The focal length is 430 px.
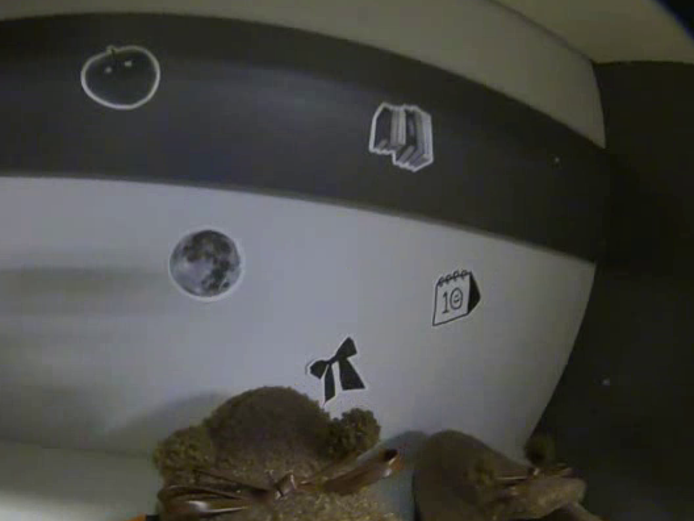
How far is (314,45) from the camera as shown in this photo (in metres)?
0.229

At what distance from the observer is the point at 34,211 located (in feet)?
0.604

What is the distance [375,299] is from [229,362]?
103 mm

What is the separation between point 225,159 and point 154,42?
0.091 meters

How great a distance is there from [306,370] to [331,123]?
0.569 ft

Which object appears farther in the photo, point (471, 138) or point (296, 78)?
point (471, 138)

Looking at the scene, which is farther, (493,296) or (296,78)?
(493,296)

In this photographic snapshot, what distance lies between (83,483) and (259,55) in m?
0.319

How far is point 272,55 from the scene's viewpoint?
8.69 inches

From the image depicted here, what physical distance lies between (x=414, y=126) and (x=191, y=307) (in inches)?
7.51

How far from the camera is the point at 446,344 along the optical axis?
0.299 m

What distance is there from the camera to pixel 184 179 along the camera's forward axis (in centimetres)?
21.4

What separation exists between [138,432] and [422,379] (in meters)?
0.207

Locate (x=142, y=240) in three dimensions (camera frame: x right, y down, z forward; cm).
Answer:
(-11.0, -1.5, 21.1)

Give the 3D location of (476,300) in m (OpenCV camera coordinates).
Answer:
(0.098, 0.029, 0.302)

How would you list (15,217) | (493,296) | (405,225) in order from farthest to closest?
(493,296) → (405,225) → (15,217)

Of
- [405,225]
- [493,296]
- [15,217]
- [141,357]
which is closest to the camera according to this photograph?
[15,217]

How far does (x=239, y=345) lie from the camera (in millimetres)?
243

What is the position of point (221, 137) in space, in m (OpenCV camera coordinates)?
(-0.063, -0.079, 0.218)

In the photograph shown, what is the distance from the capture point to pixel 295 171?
23.6 cm

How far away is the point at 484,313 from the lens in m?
0.307

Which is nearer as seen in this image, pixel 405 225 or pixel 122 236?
pixel 122 236

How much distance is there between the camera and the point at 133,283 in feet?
0.698
